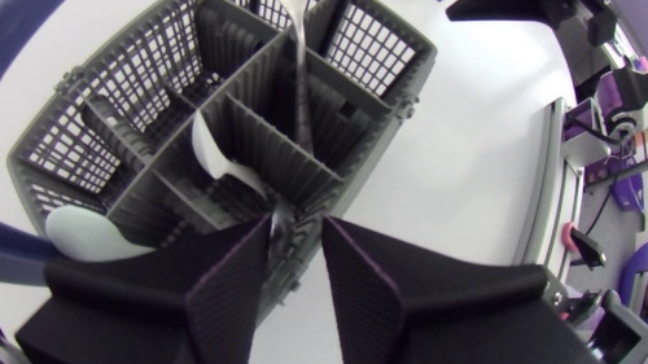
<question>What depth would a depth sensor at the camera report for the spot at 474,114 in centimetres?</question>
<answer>31.6cm</answer>
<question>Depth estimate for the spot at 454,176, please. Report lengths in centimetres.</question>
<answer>28.5cm</answer>
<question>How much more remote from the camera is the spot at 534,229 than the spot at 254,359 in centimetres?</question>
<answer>7.6cm</answer>
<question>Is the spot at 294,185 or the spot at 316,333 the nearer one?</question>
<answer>the spot at 294,185</answer>
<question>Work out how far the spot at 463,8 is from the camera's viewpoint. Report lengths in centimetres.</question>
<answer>15.5cm</answer>
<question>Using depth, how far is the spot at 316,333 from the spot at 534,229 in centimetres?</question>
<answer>26.5cm</answer>
